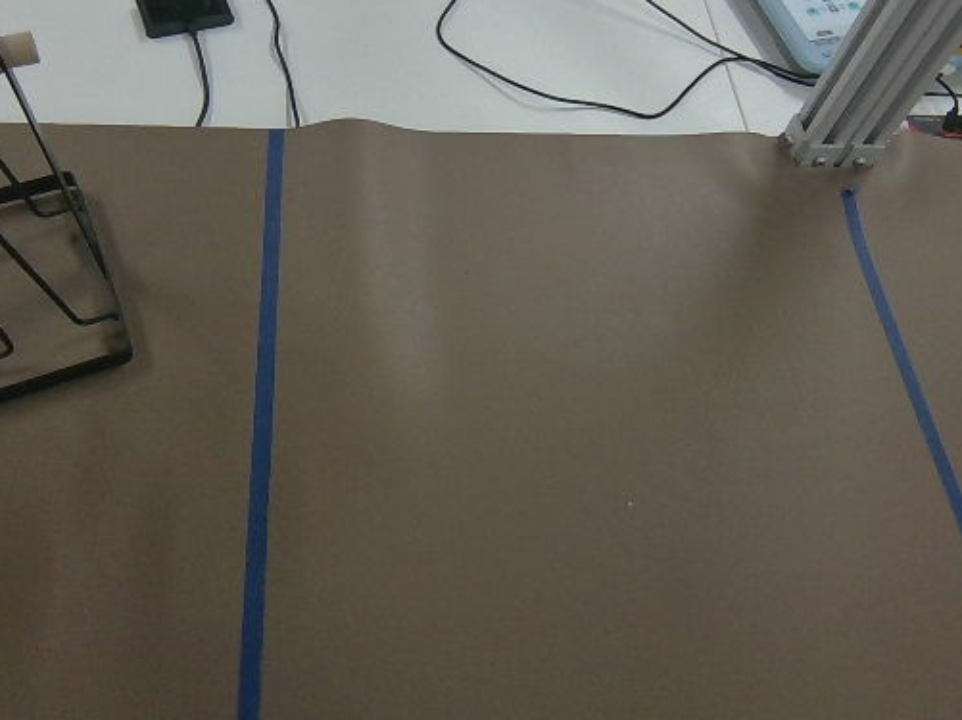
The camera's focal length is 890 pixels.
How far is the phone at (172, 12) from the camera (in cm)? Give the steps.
True size ≈ 7.2 cm
Opposite edges: (142, 17), (228, 3)
Size in pixels = √((228 - 142)² + (17 - 3)²) = 87 px
Distance = focal length × true size / size in pixels = 890 × 7.2 / 87 = 73.7 cm
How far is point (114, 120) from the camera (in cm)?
71.4
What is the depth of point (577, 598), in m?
0.462
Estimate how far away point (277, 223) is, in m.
0.558
